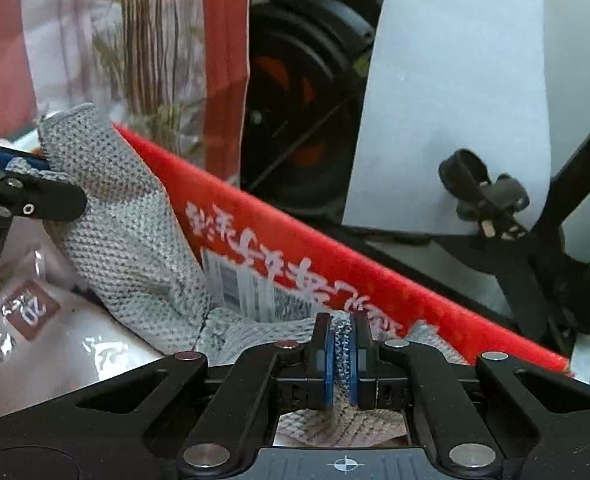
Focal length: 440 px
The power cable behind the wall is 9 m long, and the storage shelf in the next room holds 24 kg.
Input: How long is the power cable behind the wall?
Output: The power cable behind the wall is 9 m long.
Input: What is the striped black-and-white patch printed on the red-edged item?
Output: A barcode
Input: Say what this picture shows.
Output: The picture shows grey textured fabric held between two dark grippers in front of a red strip with white writing.
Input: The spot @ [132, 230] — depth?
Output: 22.5 cm
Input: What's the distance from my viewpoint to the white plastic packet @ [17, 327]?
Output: 21.4 cm
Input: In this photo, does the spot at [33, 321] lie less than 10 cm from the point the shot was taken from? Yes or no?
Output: No
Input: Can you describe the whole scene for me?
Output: A black two-jaw gripper at the bottom of the view is closed on a piece of grey textured fabric, and another dark gripper at the left holds the fabric's other end. Behind the fabric is a red strip with white writing, with a shiny plastic packet to the left. Further back are a white sheet, some black equipment and a picture with a reddish border.
